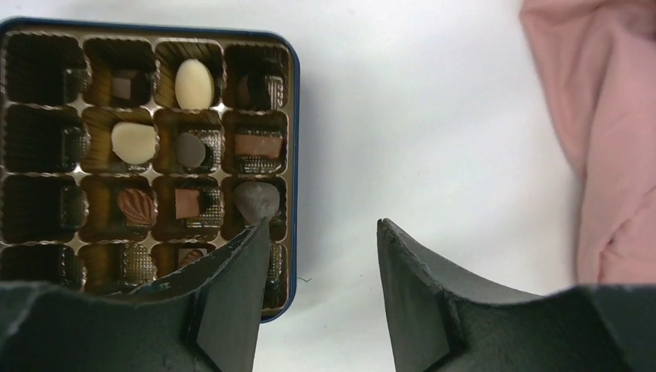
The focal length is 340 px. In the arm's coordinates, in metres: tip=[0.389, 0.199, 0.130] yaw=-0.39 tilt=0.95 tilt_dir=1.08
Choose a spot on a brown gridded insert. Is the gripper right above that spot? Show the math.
Brown gridded insert: pixel (73, 246)
Going straight down, the gripper lands at: (304, 216)
Gap right in the picture ≈ -0.142 m
Gap up in the picture ≈ -0.016 m
Picture right, in the arm's axes = (cos(yaw), sin(yaw)) = (cos(-0.39), sin(-0.39)) = (0.925, -0.380)
Picture up, in the arm's axes = (-sin(yaw), cos(yaw)) = (0.380, 0.925)
Move = gap right × picture right + gap up × picture up = -0.142 × (0.925, -0.380) + (-0.016) × (0.380, 0.925) = (-0.137, 0.039) m
Goal = tip + move = (0.389, 0.199) + (-0.137, 0.039) = (0.252, 0.238) m
Length of the move = √((-0.137)² + 0.039²) = 0.142 m
Lined up (within 0.02 m)? 0.142 ≥ 0.02, so no
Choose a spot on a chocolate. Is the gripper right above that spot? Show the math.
Chocolate: pixel (135, 201)
Going straight down, the gripper lands at: (304, 216)
Gap right in the picture ≈ -0.120 m
Gap up in the picture ≈ 0.010 m
Picture right, in the arm's axes = (cos(yaw), sin(yaw)) = (cos(-0.39), sin(-0.39)) = (0.925, -0.380)
Picture up, in the arm's axes = (-sin(yaw), cos(yaw)) = (0.380, 0.925)
Move = gap right × picture right + gap up × picture up = -0.120 × (0.925, -0.380) + 0.010 × (0.380, 0.925) = (-0.107, 0.055) m
Goal = tip + move = (0.389, 0.199) + (-0.107, 0.055) = (0.282, 0.254) m
Length of the move = √((-0.107)² + 0.055²) = 0.120 m
Lined up (within 0.02 m)? 0.120 ≥ 0.02, so no
